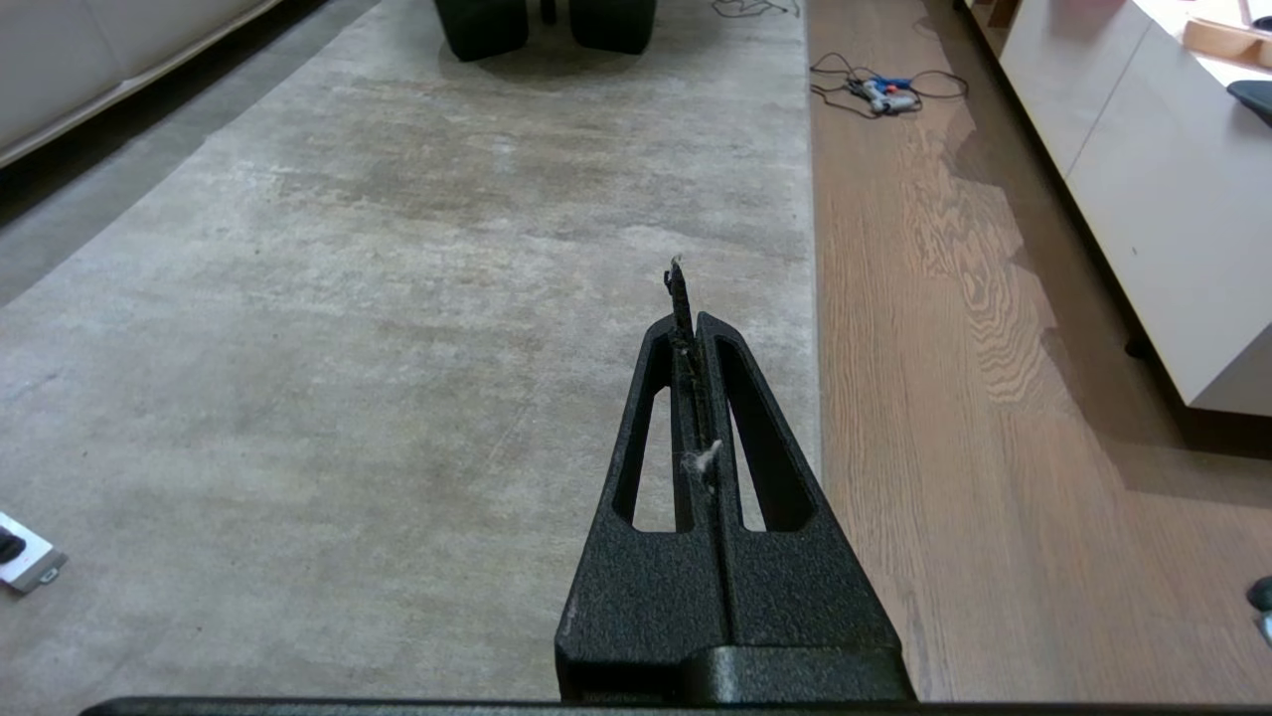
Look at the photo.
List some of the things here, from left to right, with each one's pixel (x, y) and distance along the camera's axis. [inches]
- gray tool with cable: [892, 96]; 66.1 in
- white cabinet: [1171, 176]; 36.0 in
- black plastic object: [1256, 95]; 30.8 in
- black plastic object: [1259, 595]; 31.1 in

